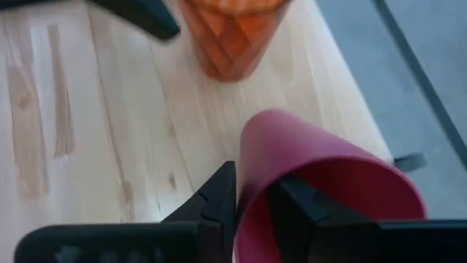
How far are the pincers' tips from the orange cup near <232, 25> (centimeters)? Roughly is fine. 9 cm.
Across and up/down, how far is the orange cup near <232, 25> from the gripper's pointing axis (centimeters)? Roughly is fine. 1 cm to the left, then 7 cm up.
